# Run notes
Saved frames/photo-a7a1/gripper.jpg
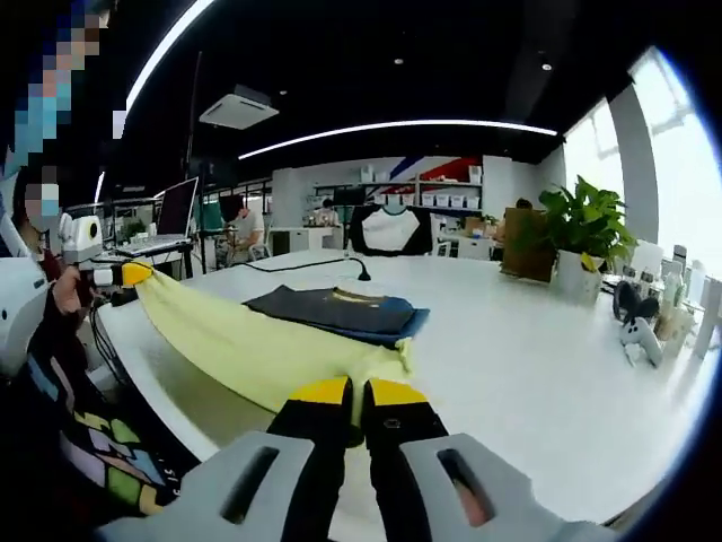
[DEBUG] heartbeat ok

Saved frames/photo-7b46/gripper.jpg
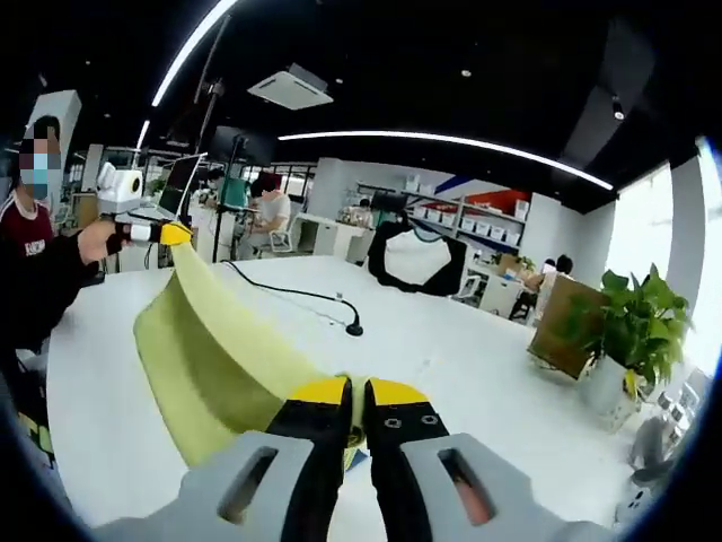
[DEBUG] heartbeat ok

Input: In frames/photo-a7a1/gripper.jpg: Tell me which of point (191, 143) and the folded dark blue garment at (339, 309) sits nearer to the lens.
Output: The closer one is the folded dark blue garment at (339, 309).
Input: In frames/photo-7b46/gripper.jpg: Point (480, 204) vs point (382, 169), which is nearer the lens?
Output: Going with point (480, 204).
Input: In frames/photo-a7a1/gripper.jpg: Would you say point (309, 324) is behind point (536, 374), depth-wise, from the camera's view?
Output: Yes.
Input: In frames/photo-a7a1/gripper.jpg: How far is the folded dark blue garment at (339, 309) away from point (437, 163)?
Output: roughly 5494 millimetres
